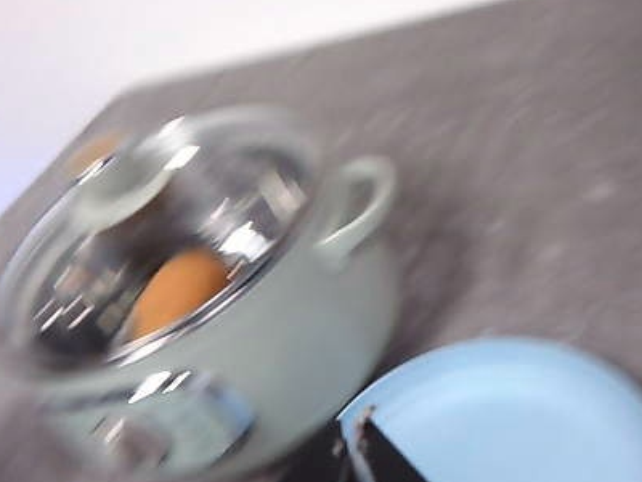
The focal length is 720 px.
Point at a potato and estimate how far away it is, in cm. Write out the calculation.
Pixel: (180, 293)
Endpoints: (130, 323), (219, 257)
Size in the image = sqrt((219 - 130)^2 + (323 - 257)^2) = 111 px
Physical size ≈ 7.0 cm
Distance = focal length * physical size / size in the image = 720 * 7.0 / 111 = 45.4 cm
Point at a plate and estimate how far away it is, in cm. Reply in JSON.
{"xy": [533, 469], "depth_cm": 37.9}
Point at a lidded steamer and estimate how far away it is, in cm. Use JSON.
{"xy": [227, 349], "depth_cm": 37.7}
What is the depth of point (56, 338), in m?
0.466
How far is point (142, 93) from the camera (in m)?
1.067
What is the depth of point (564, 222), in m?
0.502
